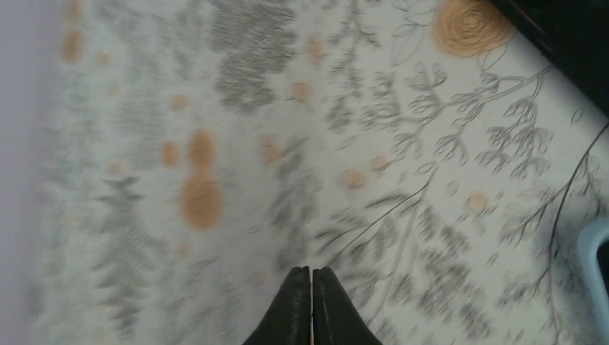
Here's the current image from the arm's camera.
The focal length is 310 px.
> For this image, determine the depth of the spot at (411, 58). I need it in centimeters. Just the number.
17.5
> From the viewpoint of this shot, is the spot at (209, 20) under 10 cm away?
no
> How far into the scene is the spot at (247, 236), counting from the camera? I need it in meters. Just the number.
0.226
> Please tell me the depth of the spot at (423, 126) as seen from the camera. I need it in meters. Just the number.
0.171
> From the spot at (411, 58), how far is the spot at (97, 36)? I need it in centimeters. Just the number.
32.7
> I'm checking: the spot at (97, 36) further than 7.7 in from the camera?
yes
